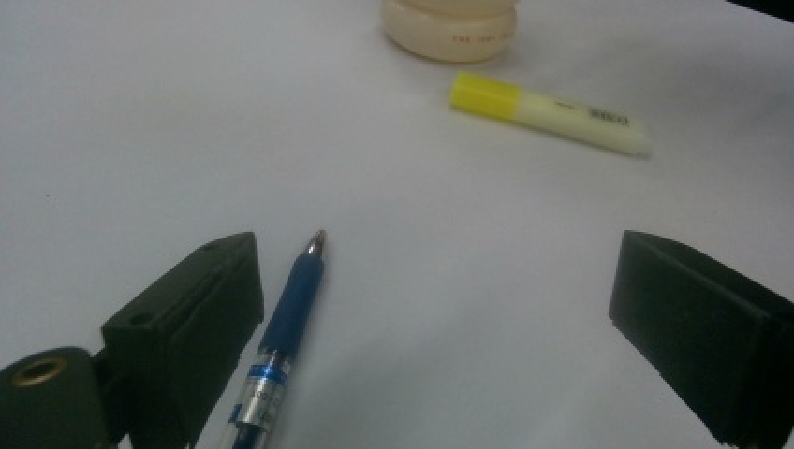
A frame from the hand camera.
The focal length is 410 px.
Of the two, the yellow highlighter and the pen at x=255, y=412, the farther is the yellow highlighter.
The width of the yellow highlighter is 19mm.
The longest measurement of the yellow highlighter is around 115mm.
